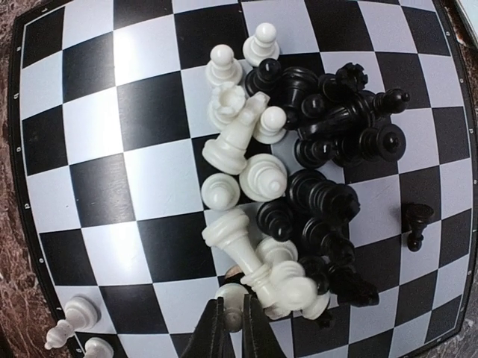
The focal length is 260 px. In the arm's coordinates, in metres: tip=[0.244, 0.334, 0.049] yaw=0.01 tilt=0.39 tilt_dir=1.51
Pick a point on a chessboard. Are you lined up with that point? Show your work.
Chessboard: pixel (110, 92)
Spot straight below the gripper: (233, 309)
Gap right in the picture ≈ -0.056 m
Gap up in the picture ≈ 0.092 m
Picture right, in the arm's axes = (cos(yaw), sin(yaw)) = (cos(0.01), sin(0.01)) = (1.000, 0.010)
Picture up, in the arm's axes = (-sin(yaw), cos(yaw)) = (-0.010, 1.000)
Move = gap right × picture right + gap up × picture up = -0.056 × (1.000, 0.010) + 0.092 × (-0.010, 1.000) = (-0.057, 0.091) m
Goal = tip + move = (0.244, 0.334) + (-0.057, 0.091) = (0.187, 0.425) m
Length of the move = √((-0.057)² + 0.091²) = 0.107 m
Lined up (within 0.02 m)? 0.107 ≥ 0.02, so no
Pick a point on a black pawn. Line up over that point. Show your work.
Black pawn: pixel (419, 214)
Spot straight below the gripper: (233, 309)
Gap right in the picture ≈ 0.089 m
Gap up in the picture ≈ 0.035 m
Picture right, in the arm's axes = (cos(yaw), sin(yaw)) = (cos(0.01), sin(0.01)) = (1.000, 0.010)
Picture up, in the arm's axes = (-sin(yaw), cos(yaw)) = (-0.010, 1.000)
Move = gap right × picture right + gap up × picture up = 0.089 × (1.000, 0.010) + 0.035 × (-0.010, 1.000) = (0.089, 0.036) m
Goal = tip + move = (0.244, 0.334) + (0.089, 0.036) = (0.333, 0.370) m
Length of the move = √(0.089² + 0.036²) = 0.096 m
Lined up already (within 0.02 m)? 0.096 ≥ 0.02, so no
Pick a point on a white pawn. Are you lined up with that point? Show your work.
White pawn: pixel (261, 46)
Spot straight below the gripper: (233, 309)
Gap right in the picture ≈ 0.012 m
Gap up in the picture ≈ 0.104 m
Picture right, in the arm's axes = (cos(yaw), sin(yaw)) = (cos(0.01), sin(0.01)) = (1.000, 0.010)
Picture up, in the arm's axes = (-sin(yaw), cos(yaw)) = (-0.010, 1.000)
Move = gap right × picture right + gap up × picture up = 0.012 × (1.000, 0.010) + 0.104 × (-0.010, 1.000) = (0.011, 0.104) m
Goal = tip + move = (0.244, 0.334) + (0.011, 0.104) = (0.255, 0.438) m
Length of the move = √(0.011² + 0.104²) = 0.105 m
Lined up (within 0.02 m)? 0.105 ≥ 0.02, so no
